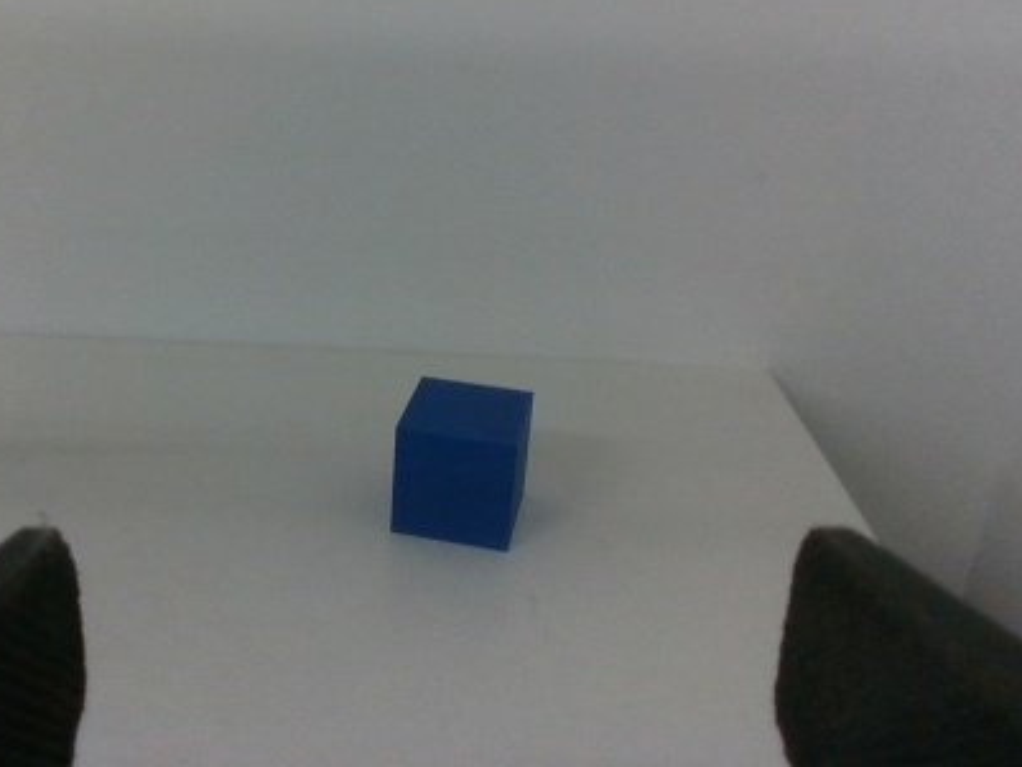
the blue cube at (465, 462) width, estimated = 5.4 cm.
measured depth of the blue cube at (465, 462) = 46.1 cm.
